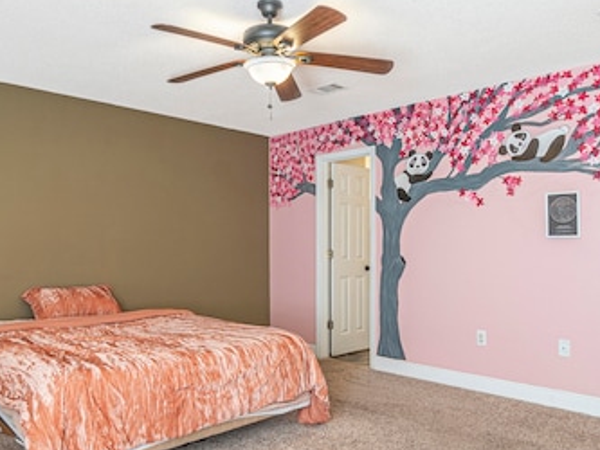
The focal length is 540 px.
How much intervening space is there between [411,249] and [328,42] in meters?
2.04

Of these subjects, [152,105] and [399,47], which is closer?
[399,47]

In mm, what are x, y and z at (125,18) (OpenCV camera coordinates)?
(-927, -1093, 2932)

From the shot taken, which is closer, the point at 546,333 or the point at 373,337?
the point at 546,333

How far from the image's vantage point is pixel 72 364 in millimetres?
2583

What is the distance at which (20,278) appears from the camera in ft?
13.4

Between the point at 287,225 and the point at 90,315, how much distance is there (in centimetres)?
228

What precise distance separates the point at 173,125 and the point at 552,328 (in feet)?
11.9

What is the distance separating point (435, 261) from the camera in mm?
4492

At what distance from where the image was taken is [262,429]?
10.9 feet

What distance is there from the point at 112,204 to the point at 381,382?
272 centimetres

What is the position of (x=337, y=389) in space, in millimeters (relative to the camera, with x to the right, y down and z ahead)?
(304, 1314, 4239)

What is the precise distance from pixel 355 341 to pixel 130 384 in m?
3.46

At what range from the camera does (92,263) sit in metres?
4.48

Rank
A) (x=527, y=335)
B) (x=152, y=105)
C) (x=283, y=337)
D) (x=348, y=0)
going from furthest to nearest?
(x=152, y=105)
(x=527, y=335)
(x=283, y=337)
(x=348, y=0)

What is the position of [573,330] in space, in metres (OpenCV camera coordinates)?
(1.90, 0.73, 3.71)

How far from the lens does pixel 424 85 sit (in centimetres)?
413

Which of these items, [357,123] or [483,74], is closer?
[483,74]

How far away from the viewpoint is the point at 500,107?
4.11 metres

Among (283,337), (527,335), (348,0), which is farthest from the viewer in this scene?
(527,335)

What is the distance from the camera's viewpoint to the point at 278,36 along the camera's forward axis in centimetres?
263

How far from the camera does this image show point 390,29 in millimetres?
3088

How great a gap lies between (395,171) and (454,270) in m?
1.02
